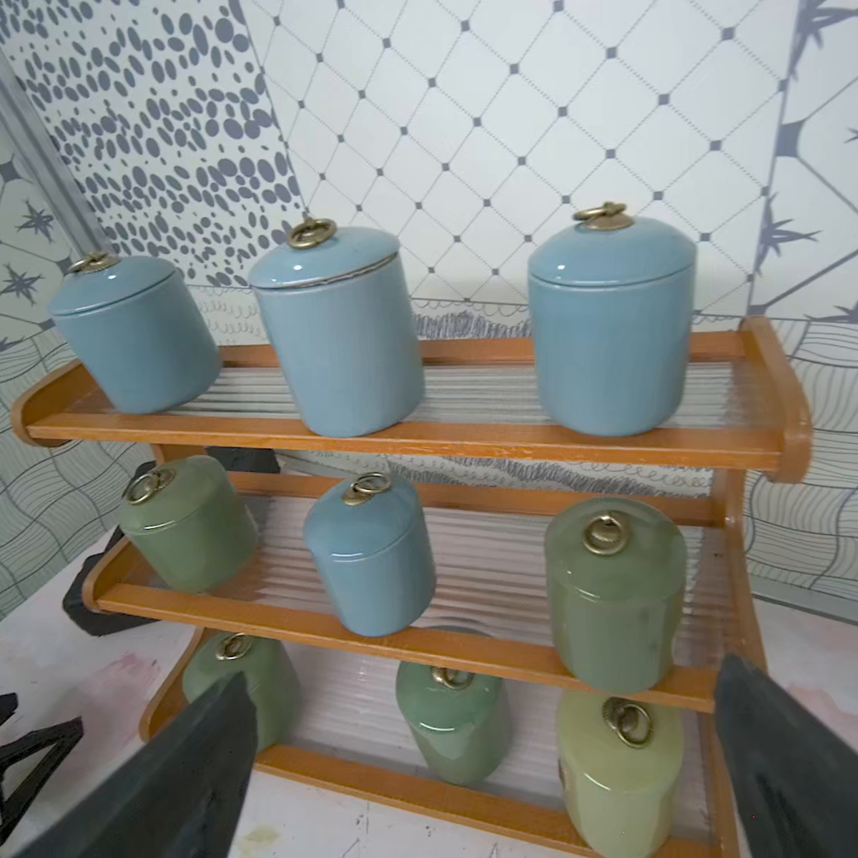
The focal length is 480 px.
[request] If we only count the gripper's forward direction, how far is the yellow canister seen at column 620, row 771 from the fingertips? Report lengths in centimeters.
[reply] 10.5
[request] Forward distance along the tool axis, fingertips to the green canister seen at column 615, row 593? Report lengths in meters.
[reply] 0.111
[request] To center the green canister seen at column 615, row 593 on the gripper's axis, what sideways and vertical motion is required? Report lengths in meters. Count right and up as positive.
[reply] [0.063, -0.086]
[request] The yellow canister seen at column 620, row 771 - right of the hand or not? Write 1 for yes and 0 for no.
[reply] 1
